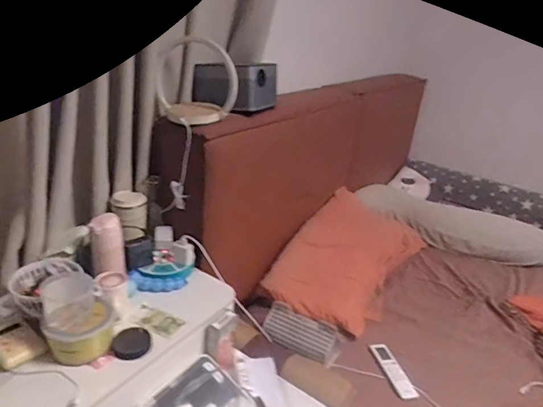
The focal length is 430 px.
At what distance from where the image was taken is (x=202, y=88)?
1.135 meters

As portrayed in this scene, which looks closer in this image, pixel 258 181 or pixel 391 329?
pixel 391 329

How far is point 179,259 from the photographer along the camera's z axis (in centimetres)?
106.0

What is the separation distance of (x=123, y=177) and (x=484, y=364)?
1.150m

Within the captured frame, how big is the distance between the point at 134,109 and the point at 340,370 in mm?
843

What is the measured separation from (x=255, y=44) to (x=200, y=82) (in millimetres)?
254

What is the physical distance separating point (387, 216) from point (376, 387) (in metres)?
0.932

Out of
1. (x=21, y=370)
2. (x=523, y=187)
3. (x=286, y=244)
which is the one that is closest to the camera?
(x=21, y=370)

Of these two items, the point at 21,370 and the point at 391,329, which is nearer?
the point at 21,370

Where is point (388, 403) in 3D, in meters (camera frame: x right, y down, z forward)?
(0.286, 0.490, 1.043)

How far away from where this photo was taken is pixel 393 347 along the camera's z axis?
1296 mm

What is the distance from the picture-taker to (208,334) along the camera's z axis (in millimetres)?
955

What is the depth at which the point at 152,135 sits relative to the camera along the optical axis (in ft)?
3.594

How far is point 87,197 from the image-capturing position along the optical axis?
105.8 centimetres

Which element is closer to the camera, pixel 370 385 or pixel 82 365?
pixel 82 365

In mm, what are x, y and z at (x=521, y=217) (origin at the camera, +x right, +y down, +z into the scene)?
(1358, 76, 2312)

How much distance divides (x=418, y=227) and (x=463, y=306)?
0.493m

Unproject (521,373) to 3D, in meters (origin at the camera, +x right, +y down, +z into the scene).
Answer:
(0.705, 0.481, 1.202)

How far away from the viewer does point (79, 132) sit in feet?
3.154

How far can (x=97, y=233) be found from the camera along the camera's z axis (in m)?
0.924

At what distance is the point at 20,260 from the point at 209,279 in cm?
43.4

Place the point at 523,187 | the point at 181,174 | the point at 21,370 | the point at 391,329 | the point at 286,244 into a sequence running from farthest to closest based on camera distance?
the point at 523,187 → the point at 286,244 → the point at 391,329 → the point at 181,174 → the point at 21,370

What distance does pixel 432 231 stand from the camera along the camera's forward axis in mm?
1851
